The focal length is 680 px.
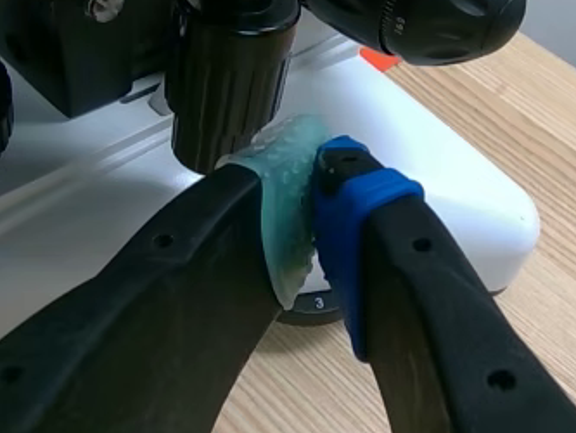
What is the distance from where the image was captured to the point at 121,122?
201 mm

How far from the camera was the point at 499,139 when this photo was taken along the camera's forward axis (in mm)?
339

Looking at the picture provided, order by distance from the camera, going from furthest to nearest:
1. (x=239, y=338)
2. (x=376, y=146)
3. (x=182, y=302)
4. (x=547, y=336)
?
(x=547, y=336), (x=376, y=146), (x=239, y=338), (x=182, y=302)

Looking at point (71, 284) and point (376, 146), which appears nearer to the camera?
point (71, 284)

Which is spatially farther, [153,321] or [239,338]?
[239,338]

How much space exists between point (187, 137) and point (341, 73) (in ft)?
0.356

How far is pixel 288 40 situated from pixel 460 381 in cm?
10.2

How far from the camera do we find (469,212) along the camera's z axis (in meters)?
0.237

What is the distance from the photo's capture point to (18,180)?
0.182 metres

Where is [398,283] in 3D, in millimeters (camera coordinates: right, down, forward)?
(14, 8, 84)

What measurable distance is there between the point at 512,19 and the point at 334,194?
0.104m

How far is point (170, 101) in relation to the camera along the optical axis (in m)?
0.162

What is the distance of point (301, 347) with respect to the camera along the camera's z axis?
243 millimetres

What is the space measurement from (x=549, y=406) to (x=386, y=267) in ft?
0.103

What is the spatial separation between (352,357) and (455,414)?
7.23 inches

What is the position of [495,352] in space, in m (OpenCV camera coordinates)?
(0.022, 0.014, 0.070)

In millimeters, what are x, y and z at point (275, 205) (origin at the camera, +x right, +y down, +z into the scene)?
(-2, -2, 113)

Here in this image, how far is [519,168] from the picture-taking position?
327 mm

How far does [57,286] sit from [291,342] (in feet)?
0.299

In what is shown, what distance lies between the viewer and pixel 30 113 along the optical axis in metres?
0.195

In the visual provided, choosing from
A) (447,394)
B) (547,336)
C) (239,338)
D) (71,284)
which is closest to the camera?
(447,394)

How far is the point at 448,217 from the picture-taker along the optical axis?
0.233m
